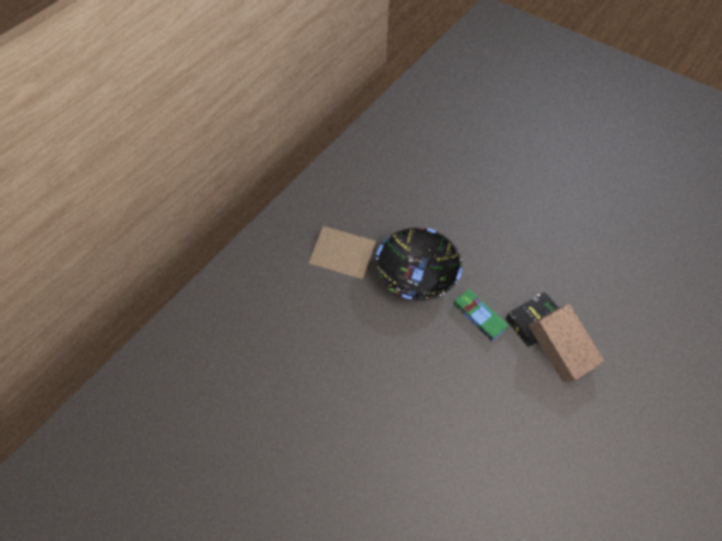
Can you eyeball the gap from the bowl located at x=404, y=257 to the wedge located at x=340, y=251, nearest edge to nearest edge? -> 2.5 centimeters.
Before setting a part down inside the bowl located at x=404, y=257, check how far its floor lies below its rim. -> 3.5 centimeters.
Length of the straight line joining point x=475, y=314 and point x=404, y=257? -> 14.0 centimeters.
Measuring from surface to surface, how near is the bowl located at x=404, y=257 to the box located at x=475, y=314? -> 1.8 centimeters.
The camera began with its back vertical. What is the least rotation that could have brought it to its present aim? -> 58 deg.
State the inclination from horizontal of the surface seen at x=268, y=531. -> 0 deg.
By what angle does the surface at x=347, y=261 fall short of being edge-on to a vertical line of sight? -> 78 deg.
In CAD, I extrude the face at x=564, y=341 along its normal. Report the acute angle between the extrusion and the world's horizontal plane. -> 71 deg.
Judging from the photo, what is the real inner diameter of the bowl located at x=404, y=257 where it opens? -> 11.6 centimeters.
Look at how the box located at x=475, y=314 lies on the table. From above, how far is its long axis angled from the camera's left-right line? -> 50 deg.
